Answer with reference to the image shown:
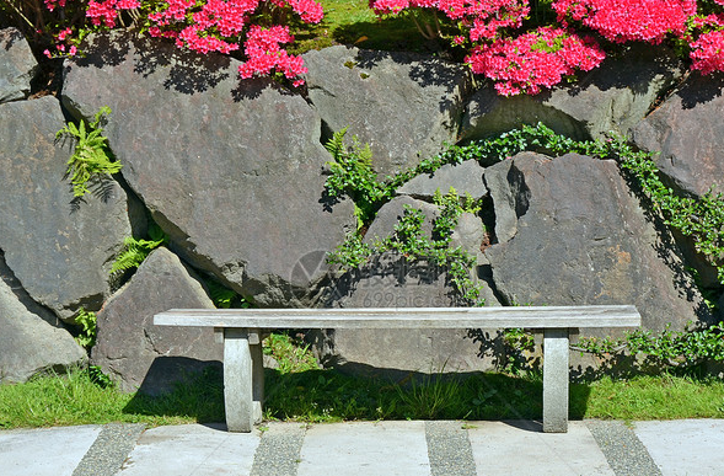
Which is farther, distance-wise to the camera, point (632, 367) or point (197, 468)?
point (632, 367)

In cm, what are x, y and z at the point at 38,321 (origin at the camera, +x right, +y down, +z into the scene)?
(-205, 53, 635)

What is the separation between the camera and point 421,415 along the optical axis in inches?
224

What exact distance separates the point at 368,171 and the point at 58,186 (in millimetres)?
1916

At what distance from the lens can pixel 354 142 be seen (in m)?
6.22

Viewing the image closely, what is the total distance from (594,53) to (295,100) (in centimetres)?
183

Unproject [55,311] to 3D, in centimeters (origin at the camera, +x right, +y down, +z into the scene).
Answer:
(-193, 47, 634)

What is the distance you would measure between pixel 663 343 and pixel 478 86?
195 cm

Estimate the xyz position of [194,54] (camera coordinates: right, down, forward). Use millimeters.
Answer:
(-1037, -1136, 6279)

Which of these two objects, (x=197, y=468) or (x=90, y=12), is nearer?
(x=197, y=468)

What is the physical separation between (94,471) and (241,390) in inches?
35.4

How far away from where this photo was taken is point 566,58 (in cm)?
598

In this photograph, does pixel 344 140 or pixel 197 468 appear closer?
pixel 197 468

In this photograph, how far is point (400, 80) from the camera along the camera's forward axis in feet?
20.7

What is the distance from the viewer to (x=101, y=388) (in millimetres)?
6250

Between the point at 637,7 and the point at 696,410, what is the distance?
2.35 meters

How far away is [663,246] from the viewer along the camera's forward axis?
607 cm

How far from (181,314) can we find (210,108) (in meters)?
1.45

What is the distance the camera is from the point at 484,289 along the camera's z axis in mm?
6086

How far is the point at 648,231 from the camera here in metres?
6.05

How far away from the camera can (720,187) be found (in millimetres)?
5924
